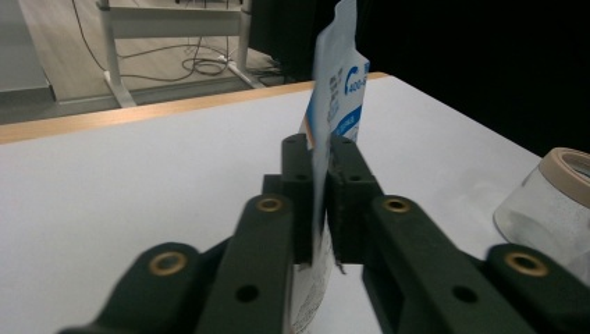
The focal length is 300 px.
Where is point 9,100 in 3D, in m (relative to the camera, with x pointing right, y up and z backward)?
(-1.160, 0.270, -1.217)

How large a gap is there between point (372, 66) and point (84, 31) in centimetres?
178.3

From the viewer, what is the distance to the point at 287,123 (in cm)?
40.3

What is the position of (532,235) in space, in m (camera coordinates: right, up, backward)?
(0.233, -0.067, -0.295)

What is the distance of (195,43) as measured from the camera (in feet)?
7.203

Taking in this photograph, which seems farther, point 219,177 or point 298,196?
point 219,177

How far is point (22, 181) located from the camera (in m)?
0.244

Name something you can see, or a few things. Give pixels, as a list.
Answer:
- pouch (334, 105)

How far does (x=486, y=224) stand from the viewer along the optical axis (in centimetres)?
33.0

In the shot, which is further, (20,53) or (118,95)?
(118,95)

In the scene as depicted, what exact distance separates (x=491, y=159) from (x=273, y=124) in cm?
33.2

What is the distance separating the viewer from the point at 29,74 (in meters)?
1.221

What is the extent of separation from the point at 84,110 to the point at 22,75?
234mm

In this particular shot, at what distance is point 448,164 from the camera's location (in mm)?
411

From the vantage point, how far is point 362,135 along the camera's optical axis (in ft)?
1.376

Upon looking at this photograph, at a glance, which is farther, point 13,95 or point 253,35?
point 253,35

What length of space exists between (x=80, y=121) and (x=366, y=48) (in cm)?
152.9

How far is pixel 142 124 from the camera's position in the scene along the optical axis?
1.099 ft
